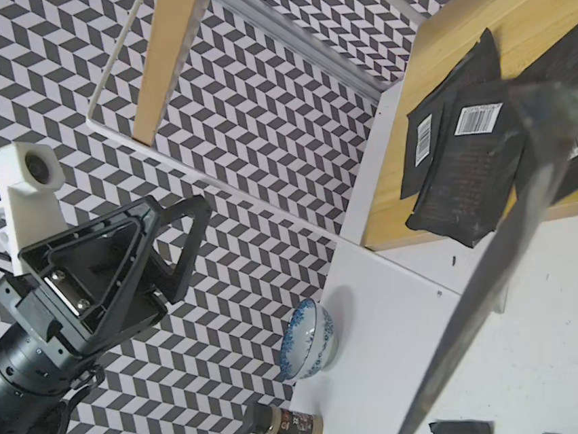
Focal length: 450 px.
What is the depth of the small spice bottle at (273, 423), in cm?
57.7
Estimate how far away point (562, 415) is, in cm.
33.1
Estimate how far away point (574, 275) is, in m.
0.363
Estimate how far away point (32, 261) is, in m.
0.272
